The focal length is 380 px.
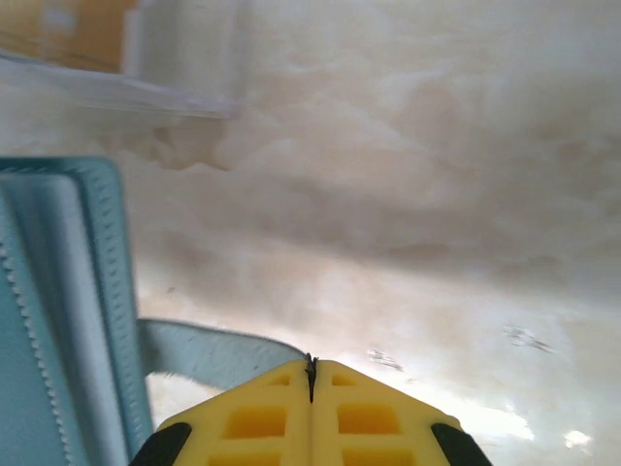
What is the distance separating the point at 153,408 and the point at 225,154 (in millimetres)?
137

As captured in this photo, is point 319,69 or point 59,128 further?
point 59,128

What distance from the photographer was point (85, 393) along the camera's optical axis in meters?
0.096

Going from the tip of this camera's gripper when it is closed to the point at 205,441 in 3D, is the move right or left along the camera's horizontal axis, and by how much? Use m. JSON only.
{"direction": "left", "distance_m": 0.017}

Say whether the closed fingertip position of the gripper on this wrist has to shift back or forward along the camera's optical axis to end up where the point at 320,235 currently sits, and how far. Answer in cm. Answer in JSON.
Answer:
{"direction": "forward", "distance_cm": 6.7}

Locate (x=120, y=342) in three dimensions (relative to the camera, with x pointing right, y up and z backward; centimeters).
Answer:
(-4.9, -2.7, -9.7)

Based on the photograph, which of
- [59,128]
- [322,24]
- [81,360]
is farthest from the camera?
[59,128]

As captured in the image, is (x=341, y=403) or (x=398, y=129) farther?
(x=398, y=129)

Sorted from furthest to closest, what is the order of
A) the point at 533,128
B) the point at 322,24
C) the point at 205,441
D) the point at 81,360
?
the point at 322,24 > the point at 533,128 > the point at 81,360 > the point at 205,441

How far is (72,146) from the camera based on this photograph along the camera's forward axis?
0.661ft

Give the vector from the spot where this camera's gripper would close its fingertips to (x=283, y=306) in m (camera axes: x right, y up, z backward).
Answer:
(-0.012, 0.005, -0.075)

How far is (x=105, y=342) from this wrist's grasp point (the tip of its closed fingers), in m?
0.052

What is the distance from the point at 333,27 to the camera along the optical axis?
151 mm

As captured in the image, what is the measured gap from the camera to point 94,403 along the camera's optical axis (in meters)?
0.098

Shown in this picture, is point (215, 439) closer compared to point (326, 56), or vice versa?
point (215, 439)

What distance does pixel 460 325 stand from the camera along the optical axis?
14.5 cm

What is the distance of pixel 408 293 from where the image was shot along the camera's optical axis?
0.494ft

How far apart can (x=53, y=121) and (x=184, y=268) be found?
0.112 metres

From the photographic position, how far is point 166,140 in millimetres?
182

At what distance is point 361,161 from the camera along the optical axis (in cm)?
15.2

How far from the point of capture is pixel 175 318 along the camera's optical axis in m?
0.189

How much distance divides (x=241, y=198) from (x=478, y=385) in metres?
0.124

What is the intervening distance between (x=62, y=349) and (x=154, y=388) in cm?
12.3

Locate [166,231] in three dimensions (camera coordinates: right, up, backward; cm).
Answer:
(-7.1, 0.3, -18.6)

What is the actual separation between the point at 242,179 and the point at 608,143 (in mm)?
137

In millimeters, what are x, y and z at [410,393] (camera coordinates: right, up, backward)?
(40, -63, -153)

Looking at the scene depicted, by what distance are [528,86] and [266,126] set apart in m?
0.100
